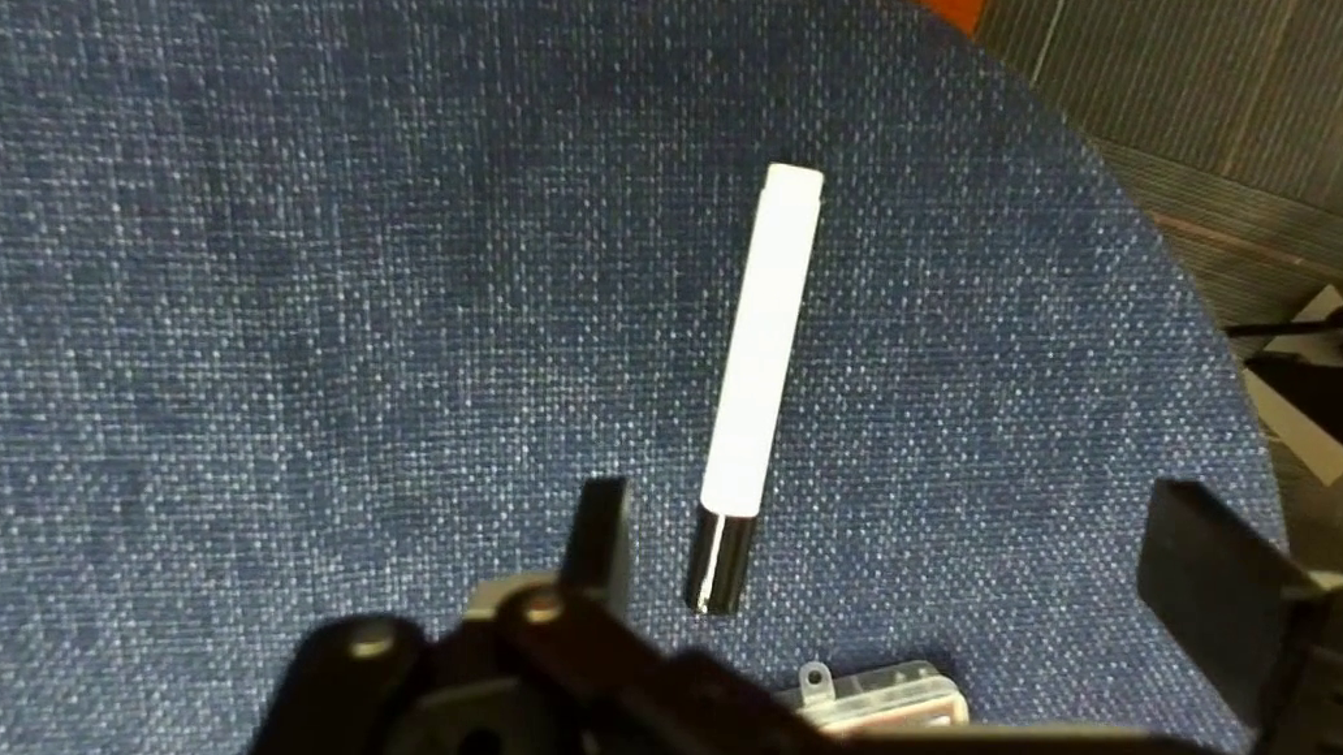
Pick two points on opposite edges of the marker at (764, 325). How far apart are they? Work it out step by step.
True size ≈ 13.5 cm
Endpoints: (707, 613), (796, 167)
Size in the image = √((796 - 707)² + (613 - 167)²) = 455 px
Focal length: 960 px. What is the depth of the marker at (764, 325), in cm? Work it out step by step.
Depth = focal length · true size / size in the image = 960 · 13.5 / 455 = 28.5 cm
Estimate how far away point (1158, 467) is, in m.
0.320
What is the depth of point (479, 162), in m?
0.263
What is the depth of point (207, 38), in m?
0.247
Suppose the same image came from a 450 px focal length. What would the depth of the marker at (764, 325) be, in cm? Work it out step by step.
Depth = focal length · true size / size in the image = 450 · 13.5 / 455 = 13.4 cm
